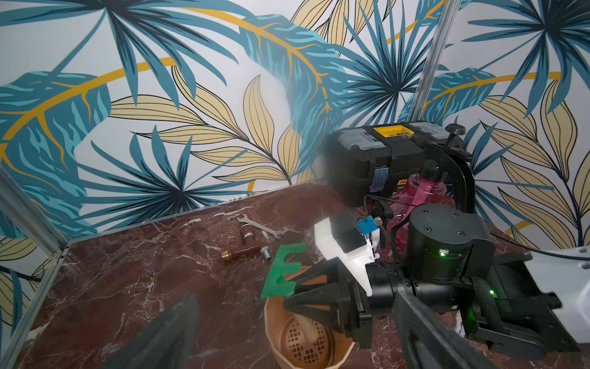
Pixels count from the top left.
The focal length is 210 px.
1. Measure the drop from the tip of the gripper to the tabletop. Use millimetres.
347
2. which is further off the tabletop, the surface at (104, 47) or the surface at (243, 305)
surface at (104, 47)
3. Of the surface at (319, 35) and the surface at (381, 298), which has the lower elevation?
surface at (381, 298)
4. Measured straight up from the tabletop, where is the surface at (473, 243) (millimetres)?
293
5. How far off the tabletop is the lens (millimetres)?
444
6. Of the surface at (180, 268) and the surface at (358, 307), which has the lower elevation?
surface at (180, 268)
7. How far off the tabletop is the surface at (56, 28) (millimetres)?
422
